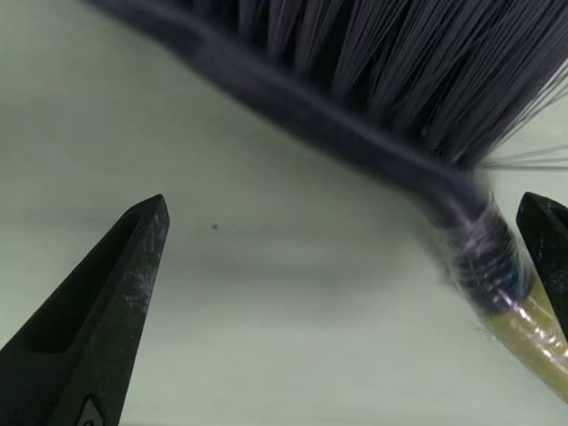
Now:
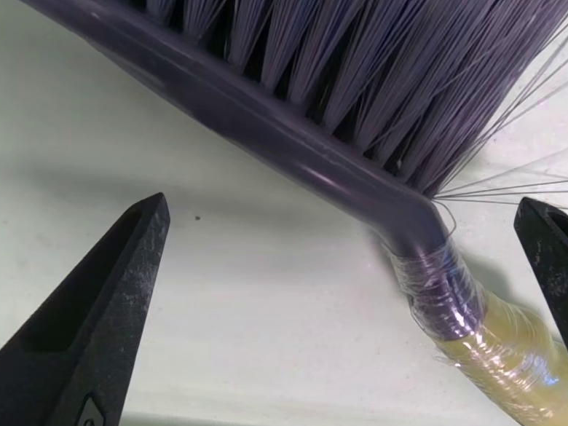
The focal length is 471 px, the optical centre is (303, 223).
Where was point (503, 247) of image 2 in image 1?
hidden
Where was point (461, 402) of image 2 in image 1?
[514, 399]
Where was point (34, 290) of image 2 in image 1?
hidden
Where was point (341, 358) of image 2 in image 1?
[375, 363]
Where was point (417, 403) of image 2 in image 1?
[466, 405]
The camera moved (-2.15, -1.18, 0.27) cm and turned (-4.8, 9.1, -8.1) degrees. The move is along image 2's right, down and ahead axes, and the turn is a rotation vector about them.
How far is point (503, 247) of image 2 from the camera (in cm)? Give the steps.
Match in image 1: hidden, so can't triangulate
Depth by eye: about 15.9 cm
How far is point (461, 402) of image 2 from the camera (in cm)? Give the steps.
Match in image 1: (514, 399)
Lens distortion: small
With the camera's turn undone = (514, 399) rotated by (4.8, -9.1, 8.1) degrees = (404, 368)
Parallax in x = 404 - 461 = -57 px
Pixels from centre = 404 - 303 = 101 px
Depth = (focal length * move right - pixels from centre * move ahead) / parallax = (471 * (-2.15) - 101 * 0.27) / (-57) = (-1012.65 - 27.27) / (-57) = -1039.92 / (-57) = 18.2 cm
